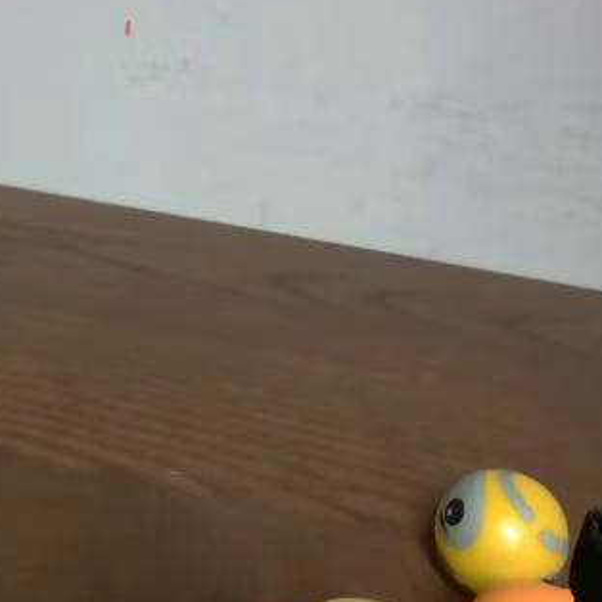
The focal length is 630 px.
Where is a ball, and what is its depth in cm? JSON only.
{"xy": [499, 522], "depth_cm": 26.4}
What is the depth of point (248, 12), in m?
0.524
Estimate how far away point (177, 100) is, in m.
0.571
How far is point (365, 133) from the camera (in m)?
0.560
